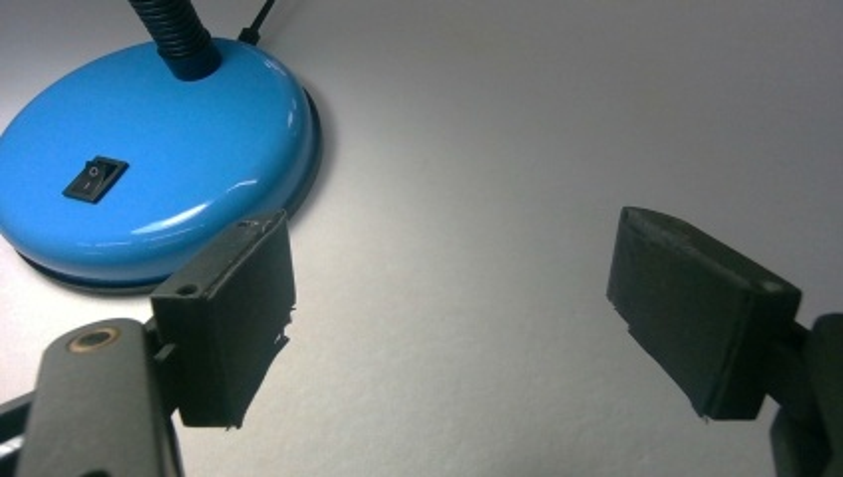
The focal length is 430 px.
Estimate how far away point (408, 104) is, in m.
0.226
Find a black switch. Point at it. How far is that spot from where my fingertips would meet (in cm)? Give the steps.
Where the fingertips would meet: at (455, 263), depth ≈ 11.2 cm
Black switch: at (96, 179), depth ≈ 17.0 cm
Forward = object depth - fingertip depth = 17.0 - 11.2 = 5.8 cm
Right of the fingertips ≈ -13.7 cm
Down from the fingertips ≈ -3.0 cm
Total distance = sqrt(forward^2 + right^2 + down^2) = sqrt(5.8^2 + (-13.7)^2 + (-3.0)^2) = 15.2 cm
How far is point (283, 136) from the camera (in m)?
0.185
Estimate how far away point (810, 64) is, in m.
0.233
